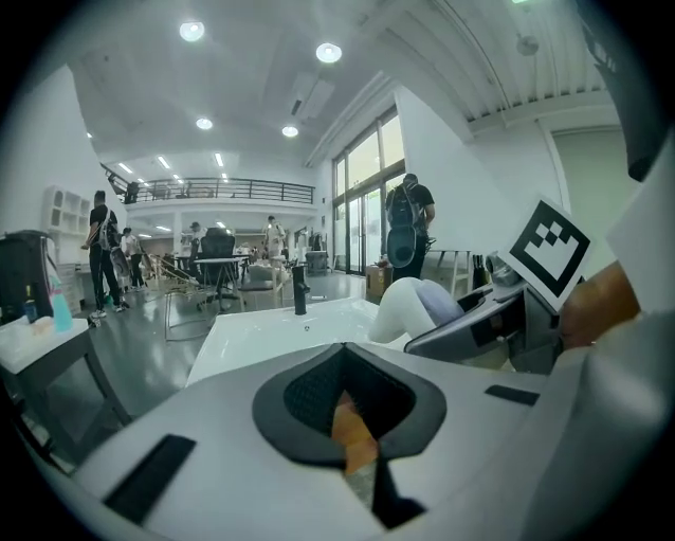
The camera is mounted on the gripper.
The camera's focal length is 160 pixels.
Estimate how far pixel column 350, row 166 lies from pixel column 241, row 289 in the physical scene. Give it in centimeters.

Just about 500 cm.

Identify whichever of pixel column 350, row 166 and pixel column 377, row 184 lies farther from the camera.

Farther: pixel column 350, row 166

In this image, is pixel column 288, row 281 over 200 cm away from the camera?

Yes.

ok so pixel column 241, row 289 and pixel column 457, row 137, which one is further away from the camera in this shot

I'd go with pixel column 457, row 137.

Tell me how far into the scene pixel column 443, row 156 sits, measured from the camera. Give it in centimeters.

I'd estimate 189 cm.

